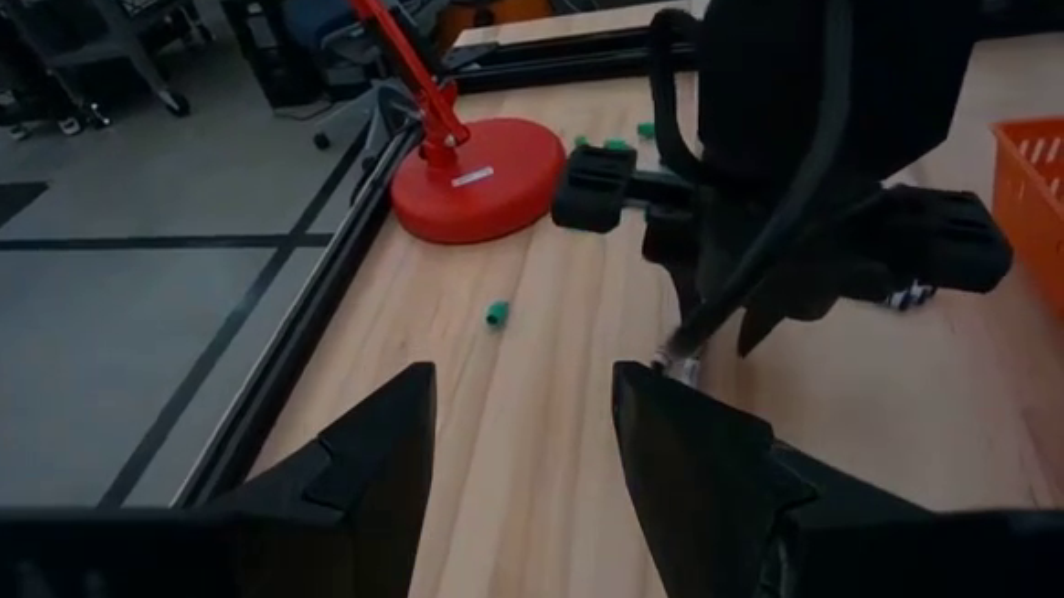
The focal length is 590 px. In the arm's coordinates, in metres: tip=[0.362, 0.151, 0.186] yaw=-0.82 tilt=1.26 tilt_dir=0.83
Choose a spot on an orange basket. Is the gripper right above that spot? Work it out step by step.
Orange basket: pixel (1030, 154)
Going straight down, the gripper lands: below the picture
Error right in the picture: about 0.272 m
Error up in the picture: about 0.233 m
Picture right, in the arm's axes = (cos(yaw), sin(yaw)) = (cos(-0.82), sin(-0.82)) = (0.682, -0.731)
Picture up, in the arm's axes = (-sin(yaw), cos(yaw)) = (0.731, 0.682)
Move = error right * picture right + error up * picture up = 0.272 * (0.682, -0.731) + 0.233 * (0.731, 0.682) = (0.356, -0.040) m
Target = tip + move = (0.362, 0.151) + (0.356, -0.040) = (0.718, 0.111) m
Length of the move = sqrt(0.356^2 + (-0.040)^2) = 0.358 m
Lined up (within 0.02 m)? 0.358 >= 0.02, so no
